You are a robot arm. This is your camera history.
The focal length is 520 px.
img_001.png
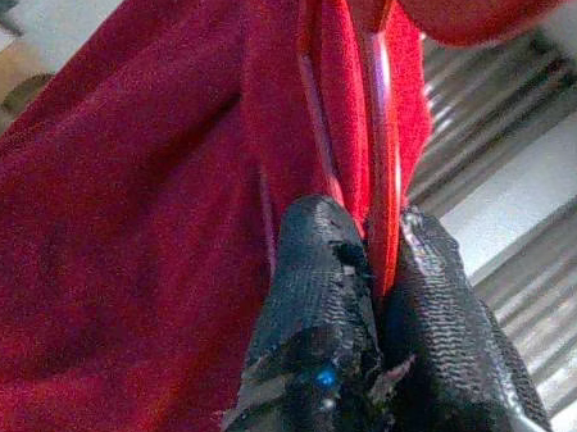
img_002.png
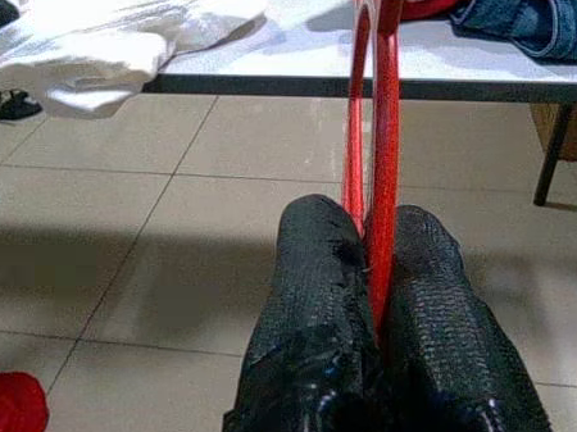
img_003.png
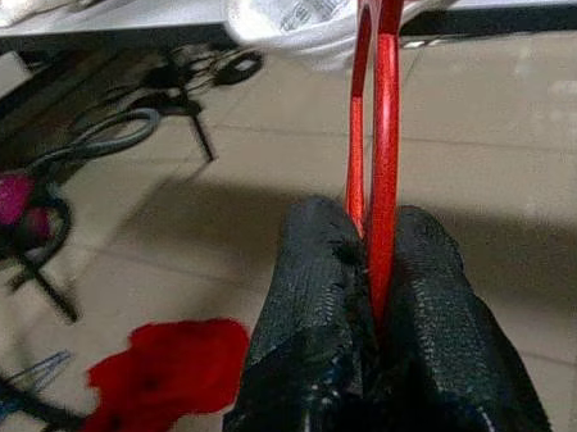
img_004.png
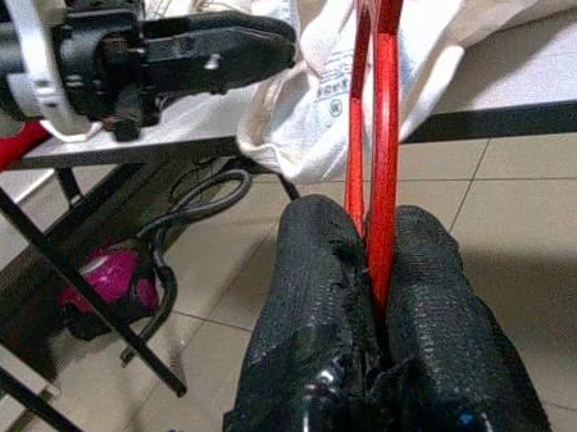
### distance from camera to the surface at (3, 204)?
888 mm.

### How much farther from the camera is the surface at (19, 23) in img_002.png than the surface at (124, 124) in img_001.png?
184 mm.

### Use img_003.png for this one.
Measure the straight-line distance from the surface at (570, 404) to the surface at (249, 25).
803 mm.

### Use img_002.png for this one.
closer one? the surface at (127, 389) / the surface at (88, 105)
The surface at (88, 105).

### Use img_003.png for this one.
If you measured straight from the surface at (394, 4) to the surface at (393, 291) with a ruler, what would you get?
39 mm.

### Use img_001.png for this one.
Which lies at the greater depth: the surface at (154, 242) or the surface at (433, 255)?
The surface at (154, 242).

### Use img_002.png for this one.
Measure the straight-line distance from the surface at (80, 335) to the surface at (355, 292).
1111 mm.

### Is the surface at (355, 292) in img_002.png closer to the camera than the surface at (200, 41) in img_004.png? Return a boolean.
True

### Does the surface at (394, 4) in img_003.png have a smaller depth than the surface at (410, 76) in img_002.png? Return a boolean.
True

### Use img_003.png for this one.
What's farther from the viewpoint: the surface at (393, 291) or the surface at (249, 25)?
The surface at (249, 25).

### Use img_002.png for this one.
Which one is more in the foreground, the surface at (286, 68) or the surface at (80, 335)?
The surface at (286, 68).

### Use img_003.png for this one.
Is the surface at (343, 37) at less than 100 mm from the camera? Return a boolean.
False

